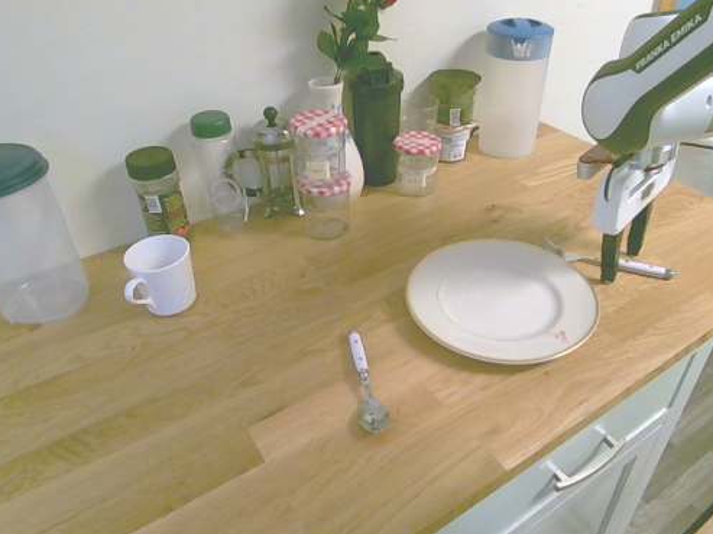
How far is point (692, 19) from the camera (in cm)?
49.6
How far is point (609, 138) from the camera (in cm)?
61.2
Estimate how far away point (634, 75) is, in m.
0.567
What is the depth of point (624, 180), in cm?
70.7
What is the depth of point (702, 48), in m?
0.491
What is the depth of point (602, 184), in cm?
72.0
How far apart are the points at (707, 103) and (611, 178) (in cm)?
13.9
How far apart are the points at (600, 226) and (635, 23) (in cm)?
24.2
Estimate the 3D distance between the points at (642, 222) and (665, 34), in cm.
37.4
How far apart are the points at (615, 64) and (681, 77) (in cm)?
9.4
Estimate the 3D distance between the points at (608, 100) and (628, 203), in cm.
18.5
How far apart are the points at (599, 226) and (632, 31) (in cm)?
23.5
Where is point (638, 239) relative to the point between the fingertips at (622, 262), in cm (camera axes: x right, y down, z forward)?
2.8, -3.5, 0.9
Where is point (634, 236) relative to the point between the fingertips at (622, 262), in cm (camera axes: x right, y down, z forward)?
2.2, -3.9, 1.2
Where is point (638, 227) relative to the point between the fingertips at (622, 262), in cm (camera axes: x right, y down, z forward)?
2.4, -5.2, 0.1
